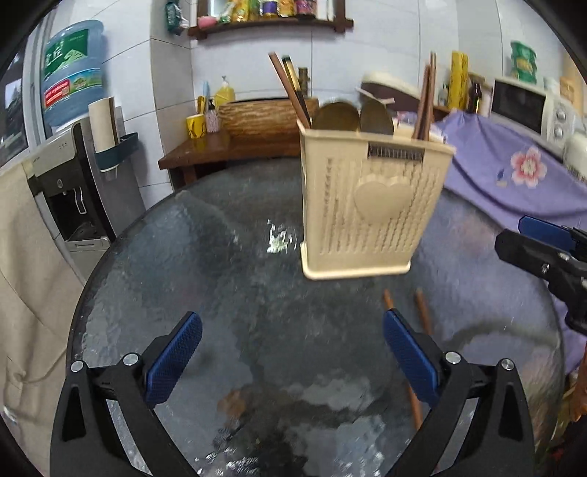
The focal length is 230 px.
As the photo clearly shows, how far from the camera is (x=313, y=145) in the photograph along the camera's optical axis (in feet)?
0.497

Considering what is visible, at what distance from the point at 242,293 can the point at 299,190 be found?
25.2 cm

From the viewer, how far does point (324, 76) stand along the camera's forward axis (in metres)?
0.867

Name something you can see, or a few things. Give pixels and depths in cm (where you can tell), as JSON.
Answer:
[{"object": "cream plastic utensil holder", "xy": [371, 206], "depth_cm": 18.8}, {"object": "water dispenser", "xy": [70, 121]}, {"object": "round glass table", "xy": [206, 264]}]

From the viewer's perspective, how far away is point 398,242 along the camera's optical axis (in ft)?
0.730

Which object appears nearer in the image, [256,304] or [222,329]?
[222,329]

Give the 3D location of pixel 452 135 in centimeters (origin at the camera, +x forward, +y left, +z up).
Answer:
(71.1, -70.2, 48.8)

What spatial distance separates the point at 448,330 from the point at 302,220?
0.828ft

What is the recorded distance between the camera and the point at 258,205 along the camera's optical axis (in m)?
0.376

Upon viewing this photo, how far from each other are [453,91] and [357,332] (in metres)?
1.288

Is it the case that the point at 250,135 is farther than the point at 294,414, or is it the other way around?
the point at 250,135

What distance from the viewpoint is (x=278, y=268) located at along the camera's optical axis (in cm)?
26.4

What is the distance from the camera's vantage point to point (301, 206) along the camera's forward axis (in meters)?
0.372

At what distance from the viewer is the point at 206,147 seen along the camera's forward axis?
71.0 cm

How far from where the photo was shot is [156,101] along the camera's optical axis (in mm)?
571

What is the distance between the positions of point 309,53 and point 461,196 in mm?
943

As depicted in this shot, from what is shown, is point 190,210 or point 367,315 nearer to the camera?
point 367,315

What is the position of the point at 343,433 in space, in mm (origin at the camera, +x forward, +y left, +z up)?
(126, -39, -143)
